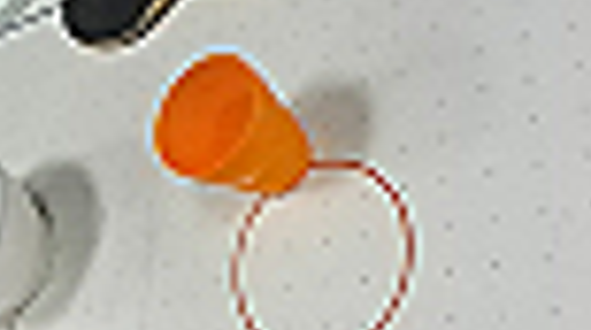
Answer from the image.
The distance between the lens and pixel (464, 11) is 41.3 centimetres.
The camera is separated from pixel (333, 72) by 45.7 centimetres.
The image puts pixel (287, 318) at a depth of 41.2 centimetres.
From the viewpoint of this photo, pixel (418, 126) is 40.5 centimetres away.
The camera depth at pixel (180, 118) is 42.9 centimetres.
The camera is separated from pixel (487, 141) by 37.6 centimetres.
